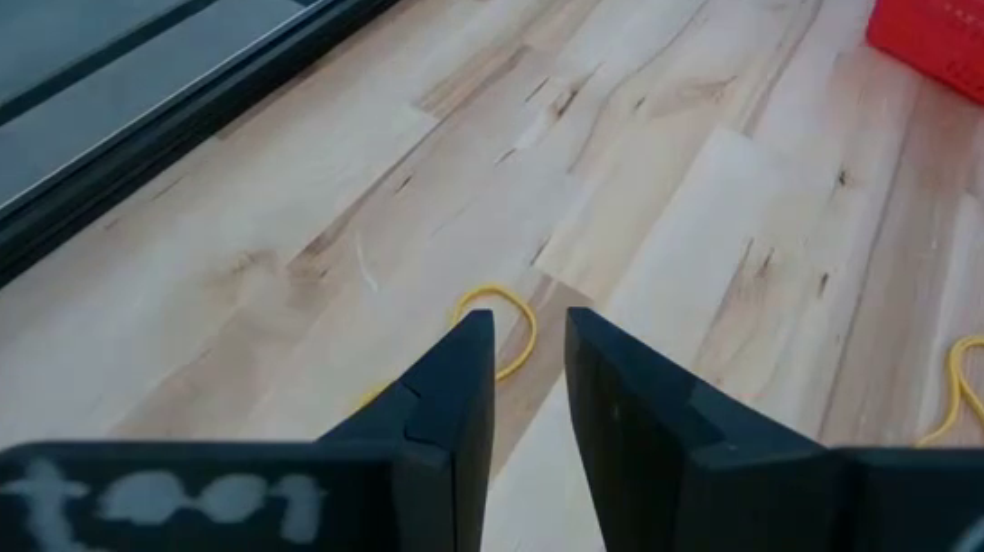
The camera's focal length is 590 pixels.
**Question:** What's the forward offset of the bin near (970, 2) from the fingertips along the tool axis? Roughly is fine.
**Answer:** 27 cm

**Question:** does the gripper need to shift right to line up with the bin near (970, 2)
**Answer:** Yes

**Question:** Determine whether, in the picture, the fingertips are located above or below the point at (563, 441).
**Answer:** Above

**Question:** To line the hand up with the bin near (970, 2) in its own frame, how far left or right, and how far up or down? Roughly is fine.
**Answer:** 27 cm to the right, 7 cm up

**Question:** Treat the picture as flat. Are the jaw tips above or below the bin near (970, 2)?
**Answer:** Below

